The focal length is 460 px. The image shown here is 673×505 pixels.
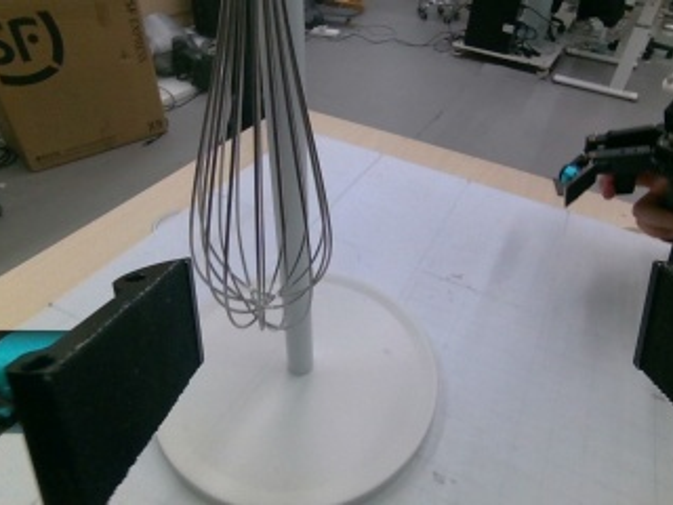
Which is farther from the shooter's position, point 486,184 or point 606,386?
point 486,184

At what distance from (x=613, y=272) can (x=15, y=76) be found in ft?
5.735

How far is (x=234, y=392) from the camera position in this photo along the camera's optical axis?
1.077ft

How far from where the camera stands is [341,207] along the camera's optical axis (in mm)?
527

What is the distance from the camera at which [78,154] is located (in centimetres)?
174.2

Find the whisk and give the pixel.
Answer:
(259, 211)

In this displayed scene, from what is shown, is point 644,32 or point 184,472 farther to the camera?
point 644,32

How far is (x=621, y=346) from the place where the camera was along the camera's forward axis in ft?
1.266

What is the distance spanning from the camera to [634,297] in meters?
0.434

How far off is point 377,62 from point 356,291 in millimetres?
2778

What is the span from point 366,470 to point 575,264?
32.3 cm

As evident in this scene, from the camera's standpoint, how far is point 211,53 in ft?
7.587

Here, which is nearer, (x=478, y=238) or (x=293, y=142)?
(x=293, y=142)

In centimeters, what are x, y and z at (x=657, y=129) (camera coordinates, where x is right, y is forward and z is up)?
(26.9, 36.0, 10.3)

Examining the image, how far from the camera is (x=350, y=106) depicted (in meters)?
2.319

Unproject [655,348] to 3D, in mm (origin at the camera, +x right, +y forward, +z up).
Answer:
(63, 85, -19)

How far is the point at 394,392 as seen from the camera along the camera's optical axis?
332 mm

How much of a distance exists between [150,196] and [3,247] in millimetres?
1107
